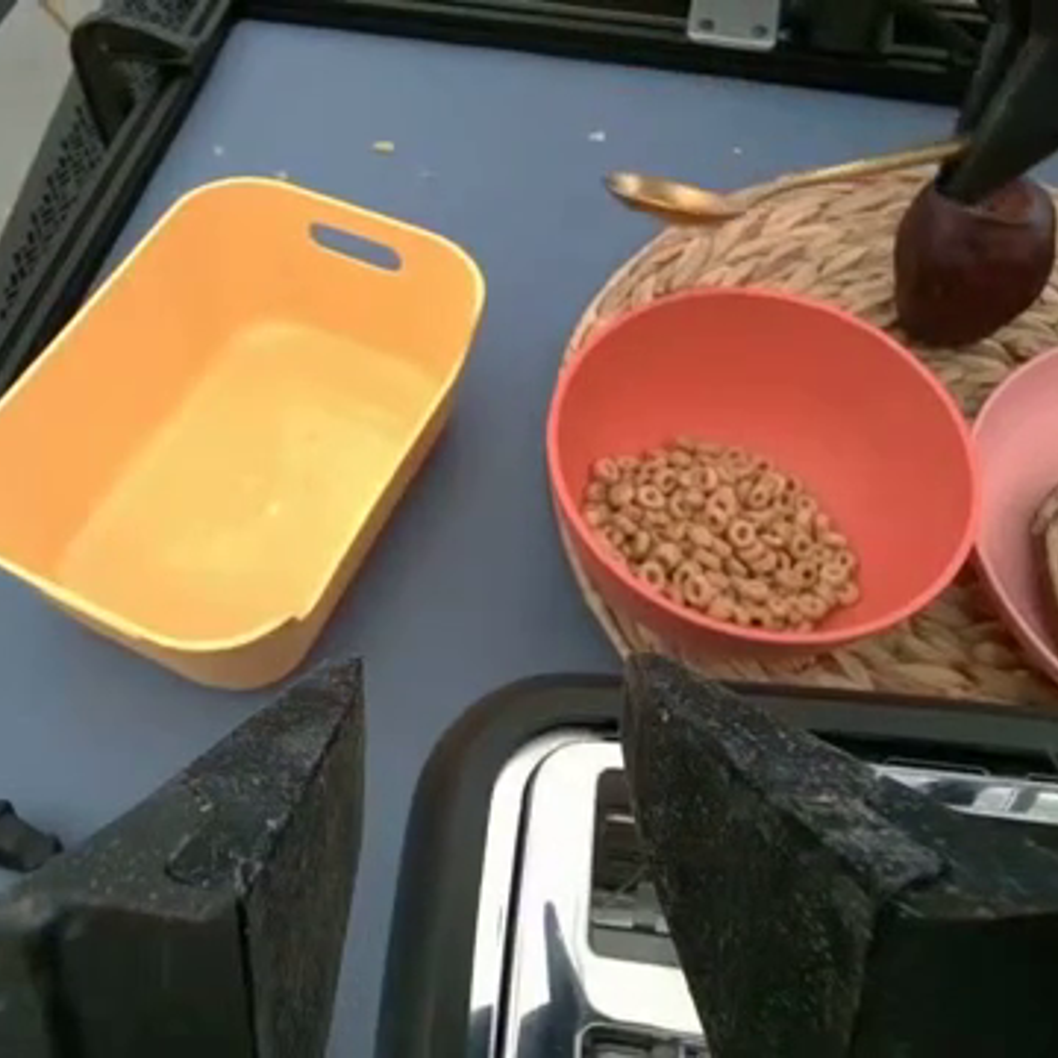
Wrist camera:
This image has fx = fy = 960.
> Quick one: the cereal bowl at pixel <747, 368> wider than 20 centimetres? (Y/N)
N.
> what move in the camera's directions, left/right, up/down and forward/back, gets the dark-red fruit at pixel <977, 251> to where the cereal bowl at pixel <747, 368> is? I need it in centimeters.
left 9.3, down 4.8, forward 0.2
